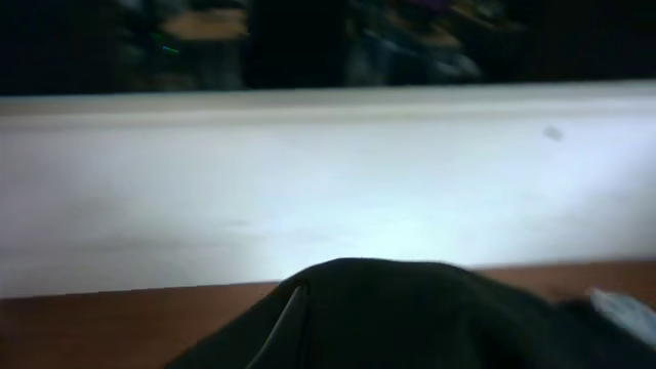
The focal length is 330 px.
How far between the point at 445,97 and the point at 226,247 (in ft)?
1.516

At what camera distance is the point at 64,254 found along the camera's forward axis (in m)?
0.599

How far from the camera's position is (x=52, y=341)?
0.580m

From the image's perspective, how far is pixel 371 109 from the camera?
1.609ft

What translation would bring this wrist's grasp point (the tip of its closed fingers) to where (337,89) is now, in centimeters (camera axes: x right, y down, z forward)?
(1.4, -17.9, 41.1)

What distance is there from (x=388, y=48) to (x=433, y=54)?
0.232 feet

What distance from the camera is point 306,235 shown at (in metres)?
0.622

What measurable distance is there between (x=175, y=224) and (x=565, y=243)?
786 mm

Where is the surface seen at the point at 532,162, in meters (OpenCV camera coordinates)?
(0.350, -0.039, 0.569)

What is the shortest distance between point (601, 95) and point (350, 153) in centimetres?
41.2

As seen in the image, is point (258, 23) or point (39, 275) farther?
point (39, 275)

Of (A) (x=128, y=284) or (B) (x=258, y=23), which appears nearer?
(B) (x=258, y=23)

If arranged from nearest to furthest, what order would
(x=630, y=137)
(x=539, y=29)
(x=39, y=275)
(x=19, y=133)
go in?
1. (x=19, y=133)
2. (x=539, y=29)
3. (x=630, y=137)
4. (x=39, y=275)

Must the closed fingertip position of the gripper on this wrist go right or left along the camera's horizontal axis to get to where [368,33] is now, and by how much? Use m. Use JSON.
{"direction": "right", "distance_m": 0.059}

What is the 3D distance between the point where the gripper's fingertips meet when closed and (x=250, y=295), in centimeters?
61.9

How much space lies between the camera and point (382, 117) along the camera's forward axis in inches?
19.61

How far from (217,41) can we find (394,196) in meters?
0.373

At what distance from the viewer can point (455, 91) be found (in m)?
0.513

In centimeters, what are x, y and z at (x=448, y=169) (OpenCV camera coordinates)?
(20.1, -2.7, 56.2)

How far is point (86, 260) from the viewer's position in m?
0.612

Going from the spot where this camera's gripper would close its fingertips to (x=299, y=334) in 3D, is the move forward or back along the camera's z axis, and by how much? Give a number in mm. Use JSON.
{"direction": "back", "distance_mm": 29}

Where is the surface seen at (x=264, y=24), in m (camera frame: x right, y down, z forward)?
(-0.092, -0.232, 0.476)

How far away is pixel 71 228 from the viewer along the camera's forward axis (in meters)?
0.565

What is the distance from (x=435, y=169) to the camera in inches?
22.02

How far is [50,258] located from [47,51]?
36.9 centimetres

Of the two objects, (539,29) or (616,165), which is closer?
(539,29)

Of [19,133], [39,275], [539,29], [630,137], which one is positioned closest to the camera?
[19,133]
